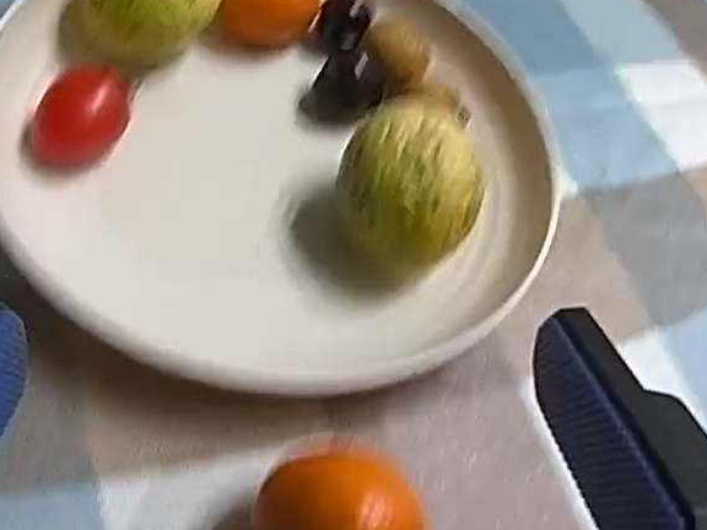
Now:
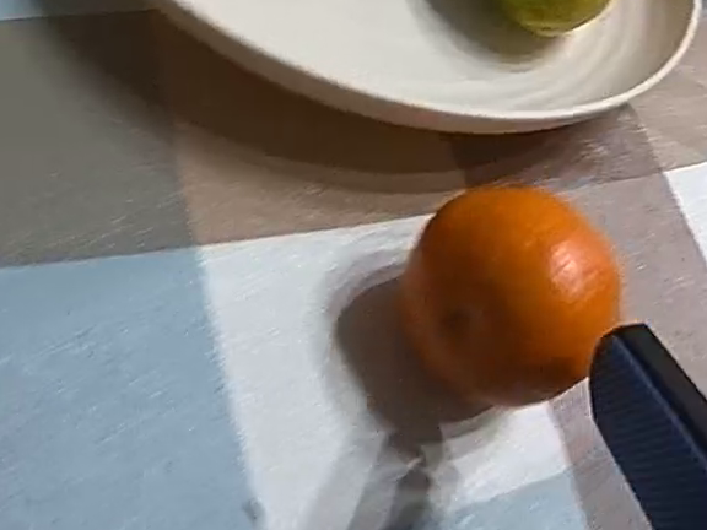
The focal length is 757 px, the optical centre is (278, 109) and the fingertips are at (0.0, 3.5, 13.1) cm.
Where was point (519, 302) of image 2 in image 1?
out of view
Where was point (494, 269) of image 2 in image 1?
[313, 524]
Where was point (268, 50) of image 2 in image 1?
[141, 336]
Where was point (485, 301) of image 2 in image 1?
out of view
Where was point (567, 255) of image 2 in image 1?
[372, 508]
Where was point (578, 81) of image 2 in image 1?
[432, 317]
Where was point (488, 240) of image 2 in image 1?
[309, 501]
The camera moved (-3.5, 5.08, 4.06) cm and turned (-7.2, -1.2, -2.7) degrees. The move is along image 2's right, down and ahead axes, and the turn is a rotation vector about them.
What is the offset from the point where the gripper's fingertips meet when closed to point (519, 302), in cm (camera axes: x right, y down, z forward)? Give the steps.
In image 1: out of view, so can't triangulate
Depth ≈ 13.7 cm
Right of the camera ≈ 4.6 cm
Down from the camera ≈ 3.7 cm
From the fingertips = (right, down, depth) - fingertips = (4.6, 3.7, 13.7) - (0.0, 3.5, 13.1) = (4.6, 0.2, 0.6) cm
If I closed now, would that point be between the fingertips? maybe
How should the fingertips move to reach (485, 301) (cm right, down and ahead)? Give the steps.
In image 1: out of view, so can't triangulate
Depth ≈ 14.1 cm
Right of the camera ≈ 4.1 cm
Down from the camera ≈ 3.8 cm
From the fingertips = (right, down, depth) - fingertips = (4.1, 3.8, 14.1) - (0.0, 3.5, 13.1) = (4.1, 0.3, 1.0) cm
If I closed now, would that point be between the fingertips? maybe
